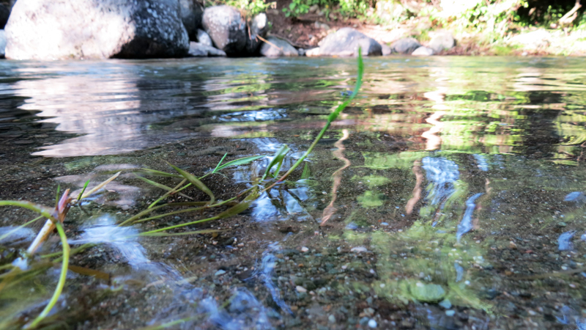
**Give the depth of the aquatic plant stem at (327, 124) relative to the camera. Use cm.**
The estimated depth of the aquatic plant stem at (327, 124) from the camera is 48 centimetres.

**Which one is closer up, the spot at (193, 237) or the spot at (450, 280)?**
Looking at the spot at (193, 237) and the spot at (450, 280), what sits nearer the lens is the spot at (450, 280).

**What's the length of the vector from the spot at (193, 237) to the aquatic plant stem at (327, 124) (cm)?**
The direct distance between the spot at (193, 237) and the aquatic plant stem at (327, 124) works out to 20 centimetres.

**Checking: how far is the spot at (504, 266) from my camera right now (cm)?**
The spot at (504, 266) has a depth from the camera of 42 centimetres.

